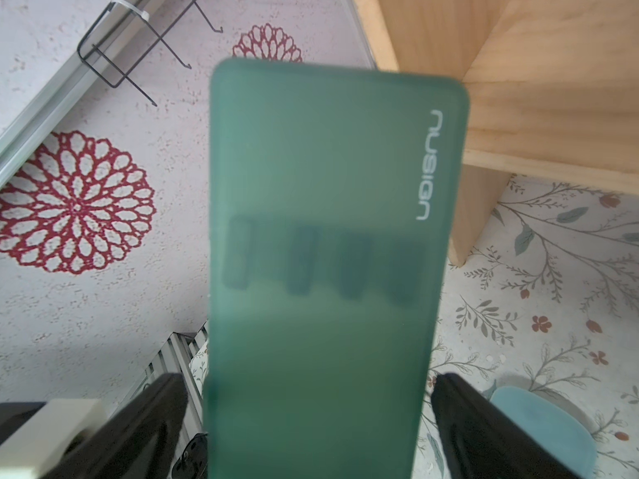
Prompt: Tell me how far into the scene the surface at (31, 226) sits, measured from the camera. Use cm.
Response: Approximately 37.7 cm

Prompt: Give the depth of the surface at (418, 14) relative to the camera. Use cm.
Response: Approximately 15.4 cm

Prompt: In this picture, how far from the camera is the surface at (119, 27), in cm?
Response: Approximately 33.3 cm

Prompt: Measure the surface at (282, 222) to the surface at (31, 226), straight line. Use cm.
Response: Approximately 49.5 cm

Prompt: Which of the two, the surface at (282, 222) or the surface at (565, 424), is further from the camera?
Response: The surface at (565, 424)

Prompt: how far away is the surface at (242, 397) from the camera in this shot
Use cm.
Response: Approximately 9.0 cm

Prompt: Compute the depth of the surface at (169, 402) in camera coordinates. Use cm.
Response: Approximately 8.8 cm

